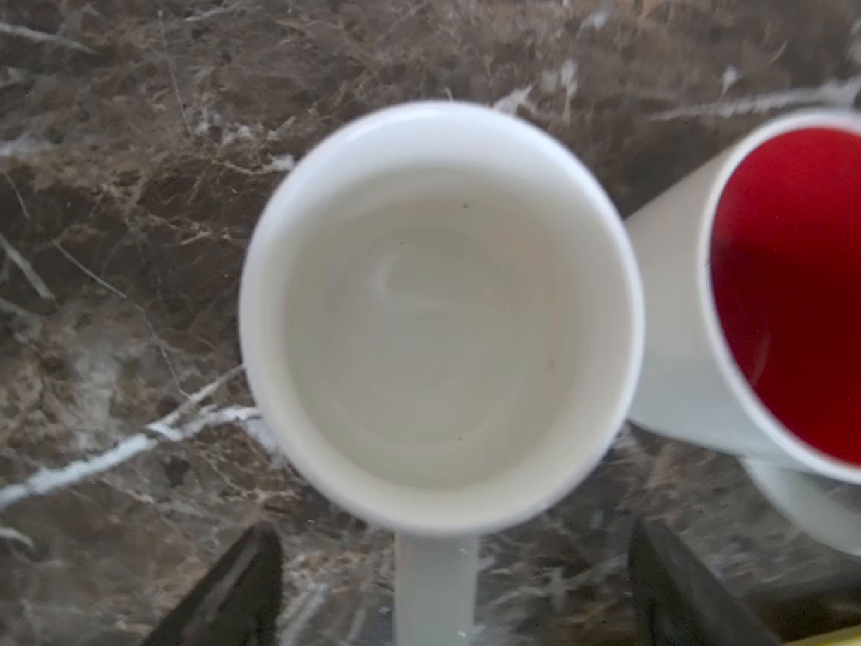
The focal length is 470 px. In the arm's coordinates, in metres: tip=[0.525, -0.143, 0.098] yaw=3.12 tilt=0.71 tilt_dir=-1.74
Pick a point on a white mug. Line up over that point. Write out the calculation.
White mug: pixel (831, 321)
Where the gripper would land: (424, 488)
Gap right in the image ~ 0.134 m
Gap up in the image ~ 0.052 m
Image right, in the arm's axes = (cos(yaw), sin(yaw)) = (cos(3.12), sin(3.12)) = (-1.000, 0.022)
Image up, in the arm's axes = (-sin(yaw), cos(yaw)) = (-0.022, -1.000)
Move = gap right * image right + gap up * image up = 0.134 * (-1.000, 0.022) + 0.052 * (-0.022, -1.000) = (-0.135, -0.049) m
Goal = tip + move = (0.525, -0.143) + (-0.135, -0.049) = (0.390, -0.192) m
Length of the move = sqrt((-0.135)**2 + (-0.049)**2) = 0.144 m
Already lined up (within 0.02 m)? 0.144 >= 0.02, so no
